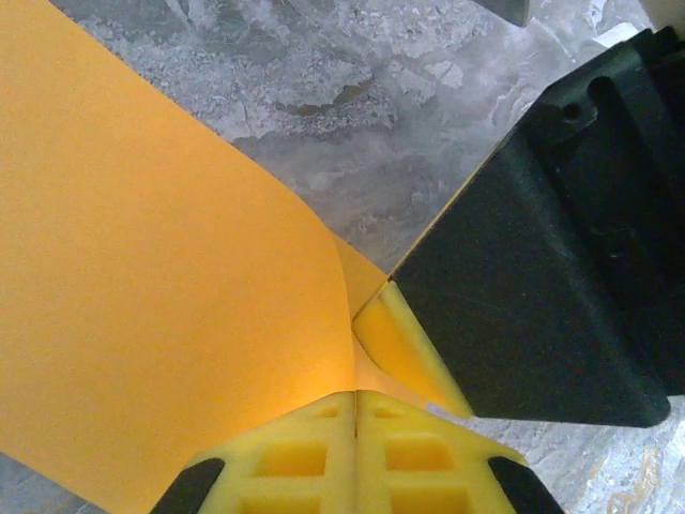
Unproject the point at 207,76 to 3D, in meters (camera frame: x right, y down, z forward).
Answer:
(-0.045, -0.058, 0.134)

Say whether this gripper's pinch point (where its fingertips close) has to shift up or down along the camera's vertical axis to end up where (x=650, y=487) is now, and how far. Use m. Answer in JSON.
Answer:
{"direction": "down", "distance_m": 0.059}

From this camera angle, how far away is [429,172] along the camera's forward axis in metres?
0.157

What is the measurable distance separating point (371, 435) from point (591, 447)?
0.138 metres

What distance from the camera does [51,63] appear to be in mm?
120

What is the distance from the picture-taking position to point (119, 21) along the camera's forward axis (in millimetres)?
128

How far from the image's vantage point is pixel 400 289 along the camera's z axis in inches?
3.46

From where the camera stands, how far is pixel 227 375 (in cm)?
12.2

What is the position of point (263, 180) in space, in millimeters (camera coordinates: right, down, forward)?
(-27, -25, 135)

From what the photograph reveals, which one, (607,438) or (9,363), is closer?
(9,363)

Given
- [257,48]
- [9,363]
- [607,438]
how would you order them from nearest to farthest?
[9,363] → [257,48] → [607,438]

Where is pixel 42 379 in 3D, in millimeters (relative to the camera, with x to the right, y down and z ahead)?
(-80, 32, 108)

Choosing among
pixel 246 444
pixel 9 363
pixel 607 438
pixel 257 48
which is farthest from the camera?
pixel 607 438

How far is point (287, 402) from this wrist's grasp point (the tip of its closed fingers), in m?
0.037

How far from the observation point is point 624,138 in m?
0.070

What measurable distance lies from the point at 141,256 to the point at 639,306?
0.122m

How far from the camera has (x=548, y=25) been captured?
190 mm

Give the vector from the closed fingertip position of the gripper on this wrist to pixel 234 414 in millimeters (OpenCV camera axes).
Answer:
(-34, 10, 27)

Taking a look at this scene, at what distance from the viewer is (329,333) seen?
0.431 ft

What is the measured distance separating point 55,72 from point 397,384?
0.453ft

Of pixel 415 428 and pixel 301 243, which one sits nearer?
pixel 415 428

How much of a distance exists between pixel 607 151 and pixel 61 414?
0.138m

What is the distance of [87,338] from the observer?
113 mm

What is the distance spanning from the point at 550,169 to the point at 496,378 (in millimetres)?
42

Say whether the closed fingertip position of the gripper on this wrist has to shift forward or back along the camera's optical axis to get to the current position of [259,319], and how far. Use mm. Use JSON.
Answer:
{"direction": "forward", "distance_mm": 34}

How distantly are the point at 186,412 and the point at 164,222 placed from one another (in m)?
0.055

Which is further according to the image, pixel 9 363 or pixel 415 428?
pixel 9 363
